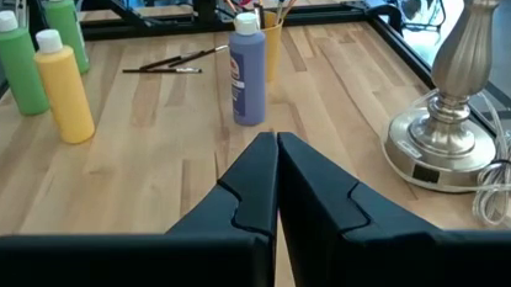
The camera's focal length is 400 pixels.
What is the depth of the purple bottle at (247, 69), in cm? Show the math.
True size ~ 4.4 cm
Edge pixels: (232, 69), (264, 69)
Size in pixels = 264 - 232 = 32 px
Distance from the camera = focal length * true size / size in pixels = 400 * 4.4 / 32 = 55.0 cm
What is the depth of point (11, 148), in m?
0.566
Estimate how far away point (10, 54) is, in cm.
57.6
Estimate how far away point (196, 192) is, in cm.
48.3
